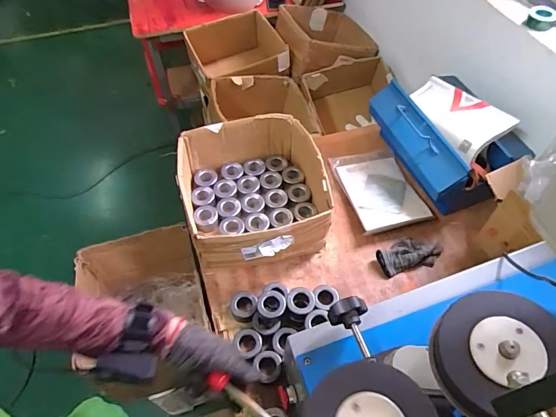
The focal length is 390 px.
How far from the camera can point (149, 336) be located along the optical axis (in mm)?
482

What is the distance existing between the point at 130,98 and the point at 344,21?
1249 mm

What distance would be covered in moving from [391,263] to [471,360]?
1.743 ft

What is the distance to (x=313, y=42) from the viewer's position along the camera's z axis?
1.397 meters

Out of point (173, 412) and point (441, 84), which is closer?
point (441, 84)

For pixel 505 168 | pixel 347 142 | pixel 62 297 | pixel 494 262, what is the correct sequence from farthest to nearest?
pixel 347 142 → pixel 505 168 → pixel 494 262 → pixel 62 297

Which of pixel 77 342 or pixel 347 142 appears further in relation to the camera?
pixel 347 142

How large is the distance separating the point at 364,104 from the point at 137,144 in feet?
3.905

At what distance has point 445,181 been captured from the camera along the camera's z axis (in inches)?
35.35

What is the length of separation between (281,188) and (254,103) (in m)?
0.461

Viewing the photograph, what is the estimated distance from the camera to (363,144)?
1178mm

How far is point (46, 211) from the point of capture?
6.037 ft

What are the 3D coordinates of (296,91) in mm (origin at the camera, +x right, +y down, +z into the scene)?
(67, -415, 1374)

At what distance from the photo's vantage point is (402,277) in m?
0.930

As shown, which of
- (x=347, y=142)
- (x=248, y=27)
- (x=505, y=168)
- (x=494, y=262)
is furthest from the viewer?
(x=248, y=27)

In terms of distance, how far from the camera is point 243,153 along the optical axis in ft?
3.471

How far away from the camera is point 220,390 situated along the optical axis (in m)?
0.504

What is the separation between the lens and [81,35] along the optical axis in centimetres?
239.8

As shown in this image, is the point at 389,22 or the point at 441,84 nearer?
the point at 441,84

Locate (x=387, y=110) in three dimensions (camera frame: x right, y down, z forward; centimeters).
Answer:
(28.7, -25.8, 101.7)

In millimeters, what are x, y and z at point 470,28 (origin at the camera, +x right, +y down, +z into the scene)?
(742, -694, 1497)

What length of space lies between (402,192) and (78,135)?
1.848 meters

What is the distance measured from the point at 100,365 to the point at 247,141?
0.689 metres
